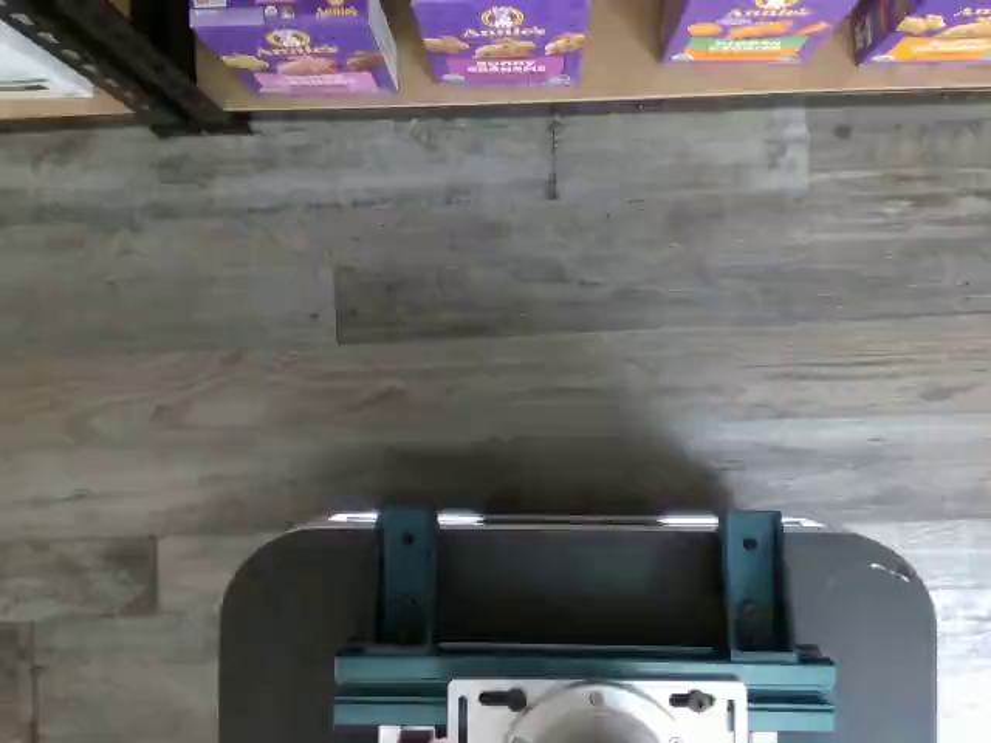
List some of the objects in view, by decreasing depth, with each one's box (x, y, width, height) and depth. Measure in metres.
purple snack box: [413, 0, 177, 87], 0.796 m
black metal shelf: [0, 0, 246, 135], 0.781 m
purple snack box: [190, 0, 206, 98], 0.774 m

